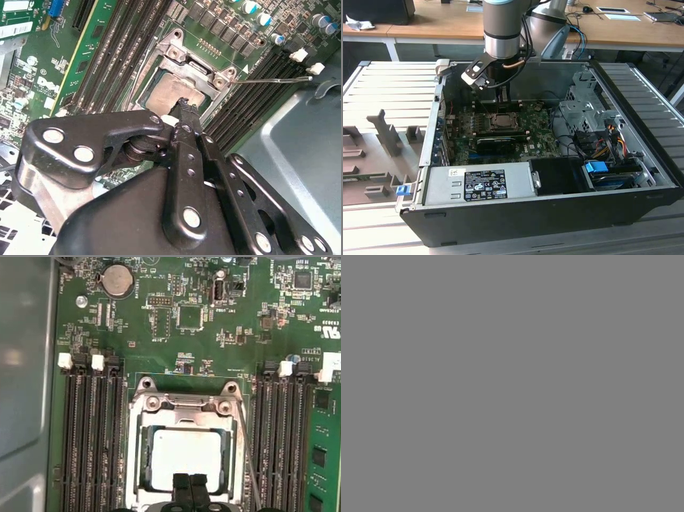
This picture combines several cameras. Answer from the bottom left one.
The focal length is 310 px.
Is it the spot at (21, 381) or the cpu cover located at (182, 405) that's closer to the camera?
The spot at (21, 381)

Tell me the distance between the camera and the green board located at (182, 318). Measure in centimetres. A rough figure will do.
20 centimetres

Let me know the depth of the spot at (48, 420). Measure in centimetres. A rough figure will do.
20 centimetres

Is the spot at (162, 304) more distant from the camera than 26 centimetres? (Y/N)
N

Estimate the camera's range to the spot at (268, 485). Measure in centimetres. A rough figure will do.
20 centimetres

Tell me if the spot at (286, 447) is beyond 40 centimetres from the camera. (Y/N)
N

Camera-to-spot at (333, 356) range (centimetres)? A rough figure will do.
20 centimetres

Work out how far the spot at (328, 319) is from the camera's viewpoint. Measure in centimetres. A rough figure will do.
20 centimetres

